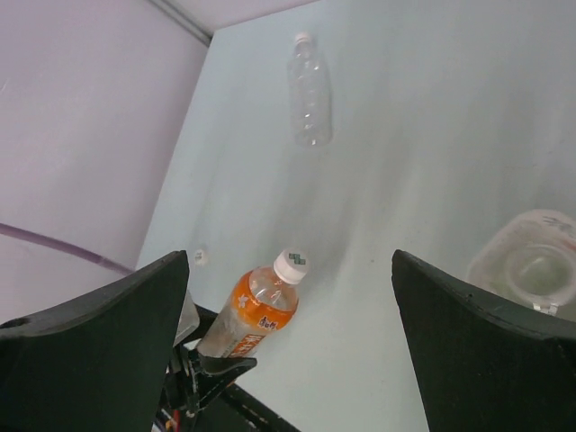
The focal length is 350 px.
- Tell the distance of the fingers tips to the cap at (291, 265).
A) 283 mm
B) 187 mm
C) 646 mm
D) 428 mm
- B
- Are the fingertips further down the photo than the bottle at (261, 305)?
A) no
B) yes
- A
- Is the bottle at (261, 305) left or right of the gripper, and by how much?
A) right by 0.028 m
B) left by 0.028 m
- B
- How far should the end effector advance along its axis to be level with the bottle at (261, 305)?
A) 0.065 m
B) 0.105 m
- A
